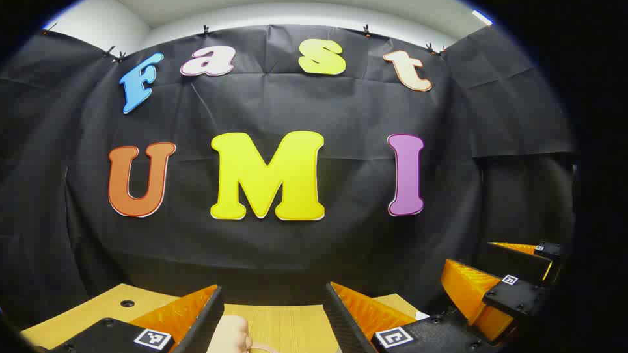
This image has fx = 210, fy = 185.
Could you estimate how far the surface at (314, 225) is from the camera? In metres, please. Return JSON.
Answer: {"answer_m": 0.572}
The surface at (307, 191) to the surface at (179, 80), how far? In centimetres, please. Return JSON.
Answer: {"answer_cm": 65.7}
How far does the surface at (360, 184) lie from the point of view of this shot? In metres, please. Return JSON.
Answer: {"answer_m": 0.616}
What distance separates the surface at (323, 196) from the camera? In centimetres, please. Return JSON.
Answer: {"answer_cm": 59.0}
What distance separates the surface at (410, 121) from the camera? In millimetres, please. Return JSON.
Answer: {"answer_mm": 702}
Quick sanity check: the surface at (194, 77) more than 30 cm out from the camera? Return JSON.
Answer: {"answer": true}
